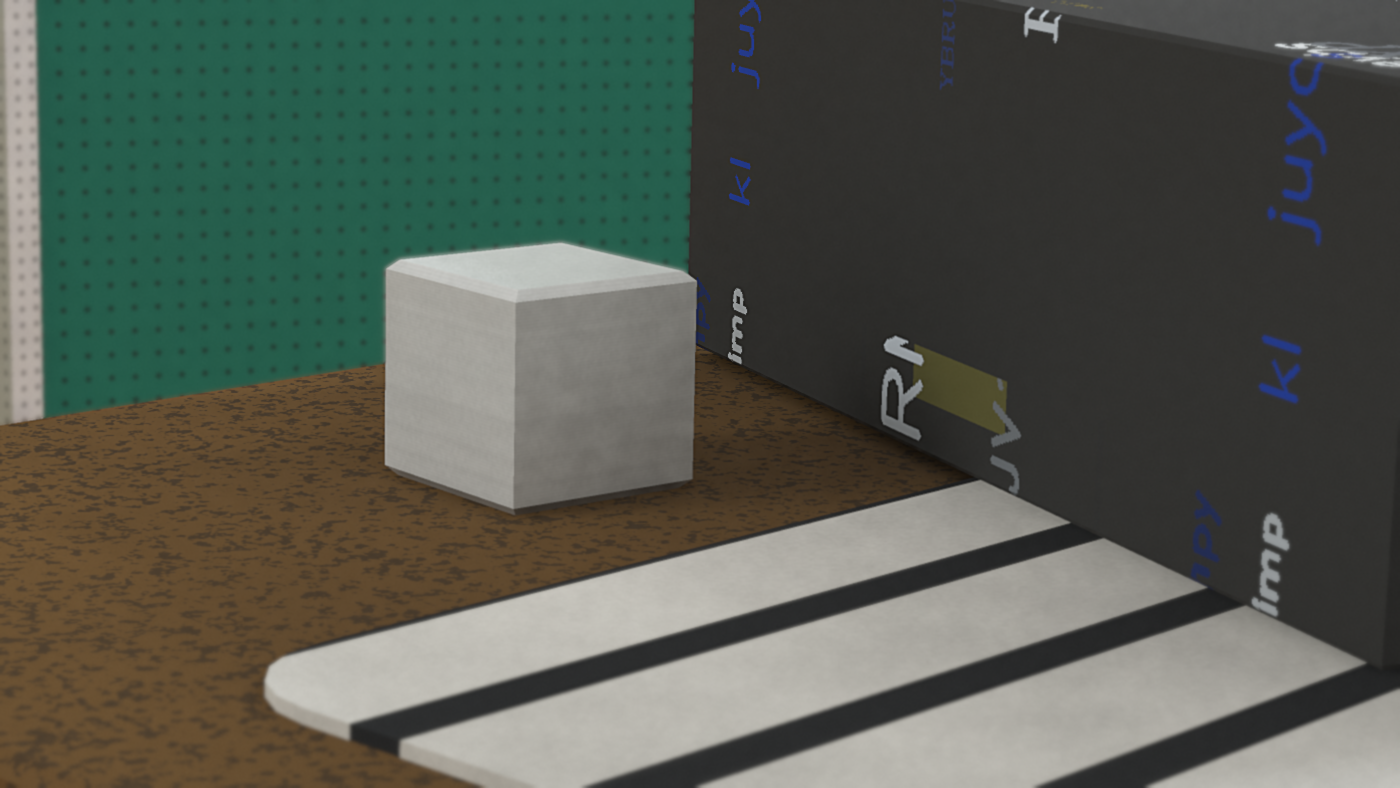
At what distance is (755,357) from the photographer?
18.94 inches

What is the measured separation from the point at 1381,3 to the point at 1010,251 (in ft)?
0.194

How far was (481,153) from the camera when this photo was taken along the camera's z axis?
3.390 m

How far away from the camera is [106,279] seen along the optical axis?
3.274 meters

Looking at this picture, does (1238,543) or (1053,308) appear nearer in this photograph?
(1238,543)

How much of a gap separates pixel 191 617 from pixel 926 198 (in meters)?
0.122

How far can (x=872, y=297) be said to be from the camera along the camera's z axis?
0.444 m

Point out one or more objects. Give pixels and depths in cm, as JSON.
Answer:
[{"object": "block", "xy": [539, 375], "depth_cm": 40.0}]

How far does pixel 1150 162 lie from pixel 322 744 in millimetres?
124

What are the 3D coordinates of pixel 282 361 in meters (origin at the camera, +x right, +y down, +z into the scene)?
(-0.432, -0.034, 3.358)

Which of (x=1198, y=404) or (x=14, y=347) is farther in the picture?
(x=14, y=347)

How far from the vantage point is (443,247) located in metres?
3.396

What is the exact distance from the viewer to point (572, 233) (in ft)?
11.300

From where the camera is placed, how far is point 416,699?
0.322 m

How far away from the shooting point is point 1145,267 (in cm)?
37.7

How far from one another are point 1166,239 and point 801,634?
66 millimetres

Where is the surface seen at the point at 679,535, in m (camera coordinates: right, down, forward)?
(-0.002, 0.017, 0.395)
